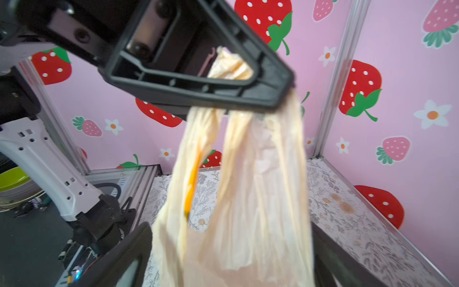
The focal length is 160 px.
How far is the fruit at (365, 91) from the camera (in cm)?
52.1
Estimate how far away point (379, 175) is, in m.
0.500
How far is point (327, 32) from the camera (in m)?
0.537
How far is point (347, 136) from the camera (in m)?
0.604
